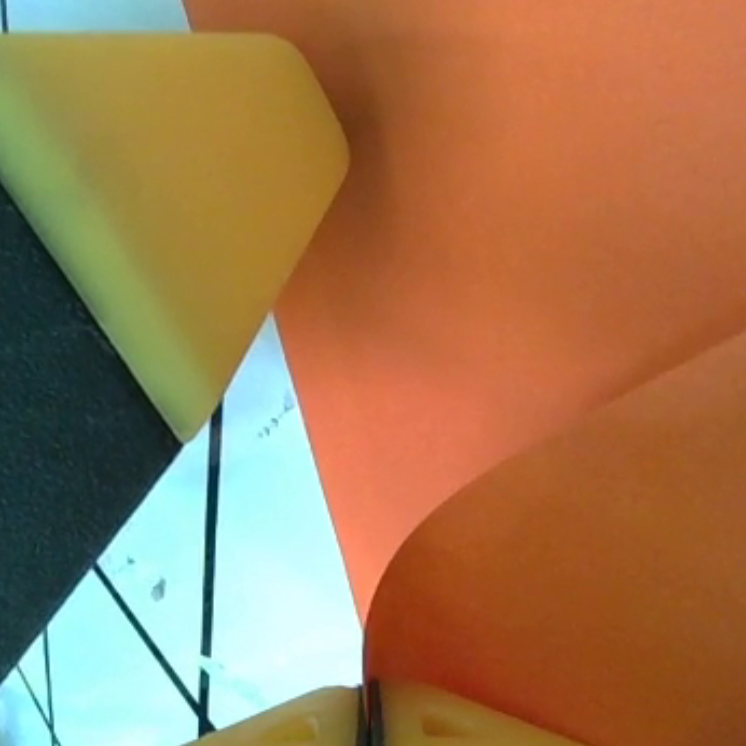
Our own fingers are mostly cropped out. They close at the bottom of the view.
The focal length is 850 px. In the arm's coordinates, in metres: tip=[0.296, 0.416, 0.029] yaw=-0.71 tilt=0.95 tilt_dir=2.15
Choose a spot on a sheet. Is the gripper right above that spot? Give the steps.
Sheet: pixel (678, 514)
Where the gripper would land: (471, 683)
Gap right in the image ≈ 0.028 m
Gap up in the image ≈ 0.031 m
Image right, in the arm's axes = (cos(yaw), sin(yaw)) = (cos(-0.71), sin(-0.71)) = (0.758, -0.652)
Image up, in the arm's axes = (-sin(yaw), cos(yaw)) = (0.652, 0.758)
Move = gap right × image right + gap up × image up = 0.028 × (0.758, -0.652) + 0.031 × (0.652, 0.758) = (0.041, 0.005) m
Target = tip + move = (0.296, 0.416) + (0.041, 0.005) = (0.337, 0.421) m
Length of the move = √(0.041² + 0.005²) = 0.041 m
Lined up (within 0.02 m)? 0.041 ≥ 0.02, so no
